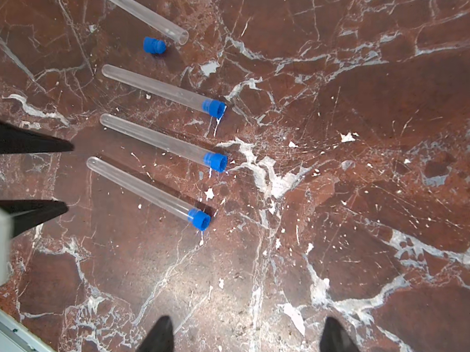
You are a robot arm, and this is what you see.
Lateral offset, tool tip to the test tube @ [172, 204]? 7.8 centimetres left
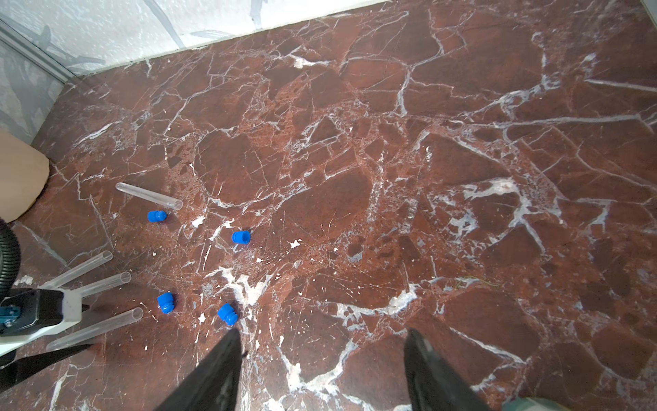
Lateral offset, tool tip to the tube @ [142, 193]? 29.7 centimetres left
